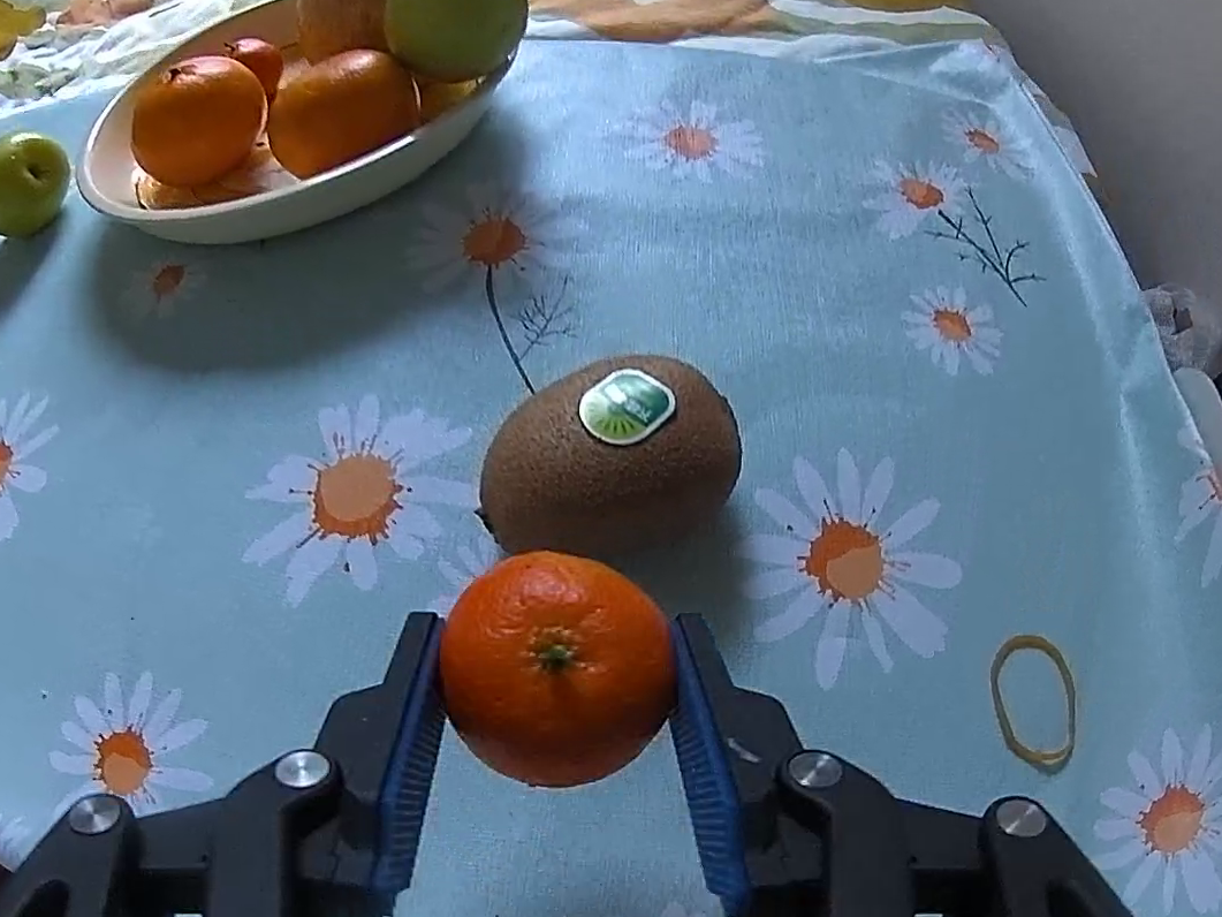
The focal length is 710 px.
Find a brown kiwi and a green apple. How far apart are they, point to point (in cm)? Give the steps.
Brown kiwi: pixel (559, 485), depth ≈ 15.6 cm
Green apple: pixel (21, 173), depth ≈ 23.9 cm
Offset in the image plane ≈ 28.3 cm
Depth offset = 23.9 − 15.6 = 8.3 cm
Distance = √(offset in the image plane² + depth offset²) = √(28.3² + 8.3²) = 29.5 cm
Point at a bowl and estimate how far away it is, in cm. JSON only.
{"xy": [290, 204], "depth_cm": 21.3}
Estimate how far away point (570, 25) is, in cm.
62.9
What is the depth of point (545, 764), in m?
0.098
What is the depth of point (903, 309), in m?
0.219
